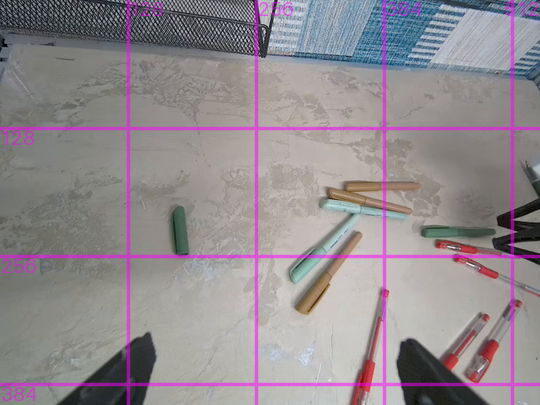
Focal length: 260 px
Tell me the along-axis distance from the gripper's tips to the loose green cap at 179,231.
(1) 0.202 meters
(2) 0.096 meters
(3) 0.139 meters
(1)
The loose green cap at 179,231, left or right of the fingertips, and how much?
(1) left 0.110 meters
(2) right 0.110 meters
(1)
